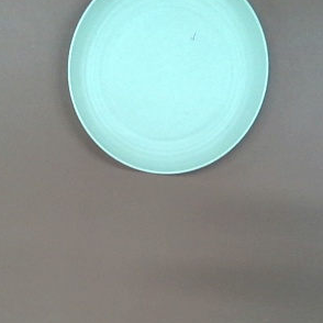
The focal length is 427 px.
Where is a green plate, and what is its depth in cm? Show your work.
Pixel: (168, 66)
Edge pixels: (67, 68), (268, 68)
Span in pixels = 268 - 67 = 201 px
Real span ~ 22.9 cm
Distance = focal length * real span / span in pixels = 427 * 22.9 / 201 = 48.6 cm
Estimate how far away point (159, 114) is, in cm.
50.9
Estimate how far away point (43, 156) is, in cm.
52.7
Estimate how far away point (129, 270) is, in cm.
57.3
